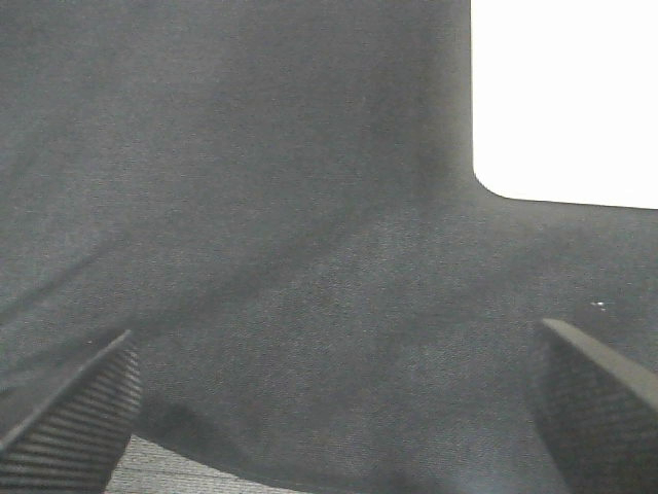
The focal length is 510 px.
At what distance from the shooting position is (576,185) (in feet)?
1.33

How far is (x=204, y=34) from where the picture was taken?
0.54 m

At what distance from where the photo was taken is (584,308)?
1.157 feet

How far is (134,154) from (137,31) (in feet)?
0.57

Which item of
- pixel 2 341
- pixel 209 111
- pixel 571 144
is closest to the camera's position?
pixel 2 341

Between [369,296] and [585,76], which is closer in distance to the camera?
[369,296]

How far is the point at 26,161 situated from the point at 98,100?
8.5cm

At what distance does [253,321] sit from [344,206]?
4.62 inches

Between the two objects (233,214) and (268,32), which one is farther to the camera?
(268,32)

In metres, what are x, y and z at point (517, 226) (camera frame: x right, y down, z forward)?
(0.143, -0.002, 0.392)

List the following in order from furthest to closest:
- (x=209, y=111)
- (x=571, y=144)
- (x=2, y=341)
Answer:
(x=209, y=111)
(x=571, y=144)
(x=2, y=341)

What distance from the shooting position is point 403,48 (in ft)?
1.68

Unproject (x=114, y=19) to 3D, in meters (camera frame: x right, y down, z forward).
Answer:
(-0.231, -0.226, 0.558)

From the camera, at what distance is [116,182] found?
1.424 ft

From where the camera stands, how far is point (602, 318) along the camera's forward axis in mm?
348

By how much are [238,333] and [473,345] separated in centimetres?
15.9

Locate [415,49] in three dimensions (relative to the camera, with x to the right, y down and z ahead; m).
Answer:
(0.086, -0.177, 0.511)

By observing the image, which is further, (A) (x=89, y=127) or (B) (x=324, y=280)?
(A) (x=89, y=127)

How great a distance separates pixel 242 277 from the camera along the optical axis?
14.91 inches

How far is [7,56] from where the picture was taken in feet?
1.75

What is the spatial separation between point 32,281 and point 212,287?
135mm

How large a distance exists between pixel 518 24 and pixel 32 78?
0.48 metres

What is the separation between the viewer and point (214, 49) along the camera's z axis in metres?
0.53
